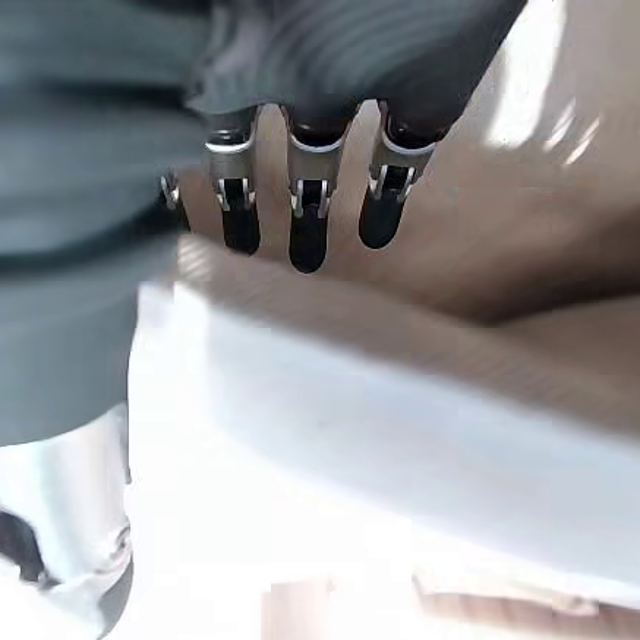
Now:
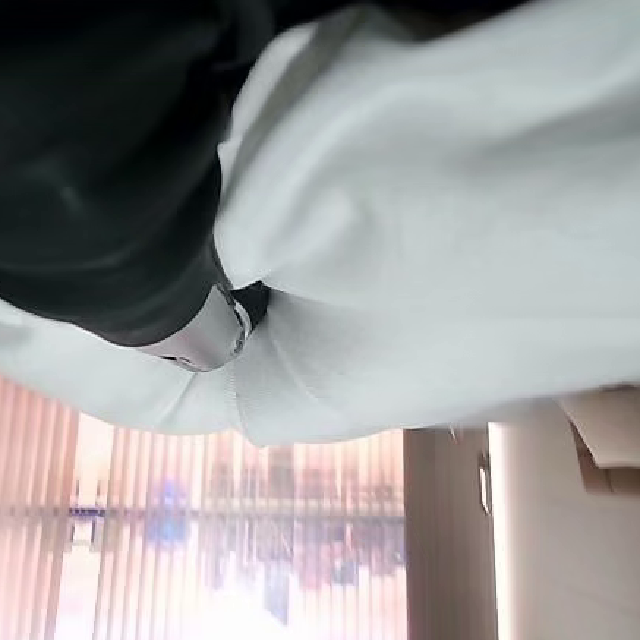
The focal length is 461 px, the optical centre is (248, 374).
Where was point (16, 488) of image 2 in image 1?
out of view
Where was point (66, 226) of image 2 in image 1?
moved
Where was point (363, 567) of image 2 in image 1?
out of view
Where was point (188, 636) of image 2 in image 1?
out of view
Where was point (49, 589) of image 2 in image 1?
out of view
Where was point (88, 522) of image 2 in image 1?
out of view
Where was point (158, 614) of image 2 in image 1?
out of view
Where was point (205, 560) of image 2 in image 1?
out of view
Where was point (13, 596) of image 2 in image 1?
out of view
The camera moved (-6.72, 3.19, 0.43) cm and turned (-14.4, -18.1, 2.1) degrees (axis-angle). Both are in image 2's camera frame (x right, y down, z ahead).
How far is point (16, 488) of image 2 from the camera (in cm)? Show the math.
Same point in image 1: out of view, so can't triangulate
Depth ≈ 174.3 cm
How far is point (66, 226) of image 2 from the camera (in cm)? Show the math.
Same point in image 1: it moved, so can't triangulate
Depth ≈ 8.2 cm
